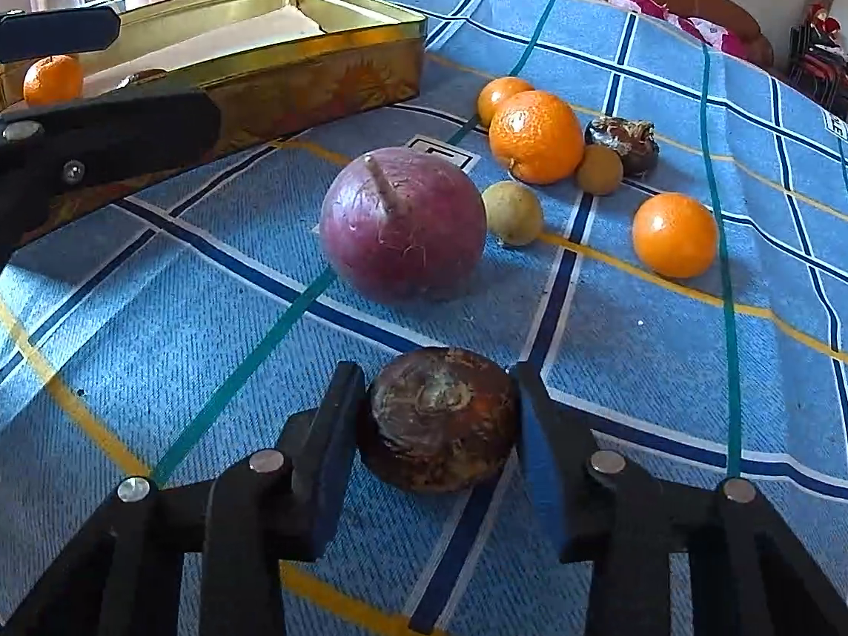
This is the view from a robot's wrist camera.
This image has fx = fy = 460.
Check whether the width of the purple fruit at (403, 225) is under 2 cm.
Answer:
no
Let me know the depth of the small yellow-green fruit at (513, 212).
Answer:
17 cm
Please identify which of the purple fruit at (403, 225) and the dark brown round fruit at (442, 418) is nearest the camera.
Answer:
the dark brown round fruit
